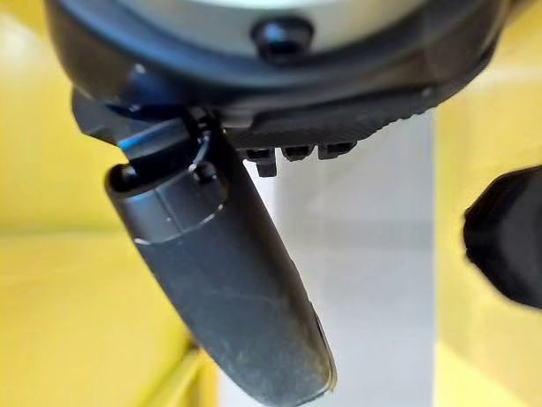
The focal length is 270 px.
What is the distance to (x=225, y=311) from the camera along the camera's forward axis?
0.068m

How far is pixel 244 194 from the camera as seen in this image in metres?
0.066

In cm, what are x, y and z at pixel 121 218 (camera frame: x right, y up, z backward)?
(-3.4, -0.3, -6.0)

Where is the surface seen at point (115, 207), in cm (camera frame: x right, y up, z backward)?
(-3.5, -0.1, -5.9)

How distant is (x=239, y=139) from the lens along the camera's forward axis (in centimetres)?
7.8

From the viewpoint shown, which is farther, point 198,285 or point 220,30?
point 198,285

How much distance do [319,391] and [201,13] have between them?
109 millimetres

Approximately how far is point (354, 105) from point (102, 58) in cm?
4.9

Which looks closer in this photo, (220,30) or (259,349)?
(220,30)

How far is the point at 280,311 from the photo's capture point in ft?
0.240

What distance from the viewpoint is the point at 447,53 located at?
0.050m

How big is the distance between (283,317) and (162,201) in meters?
0.045

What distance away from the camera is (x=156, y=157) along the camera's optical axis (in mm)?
58

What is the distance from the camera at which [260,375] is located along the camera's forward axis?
78 millimetres

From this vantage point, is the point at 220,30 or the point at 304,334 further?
the point at 304,334

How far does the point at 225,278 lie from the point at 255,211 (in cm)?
1.8

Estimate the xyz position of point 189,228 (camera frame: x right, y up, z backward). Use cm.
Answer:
(-1.8, -0.6, -6.0)

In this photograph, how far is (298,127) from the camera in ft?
0.228

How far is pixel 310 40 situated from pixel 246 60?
11 millimetres

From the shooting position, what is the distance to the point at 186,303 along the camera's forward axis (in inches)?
2.62

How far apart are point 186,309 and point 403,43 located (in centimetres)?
7.2
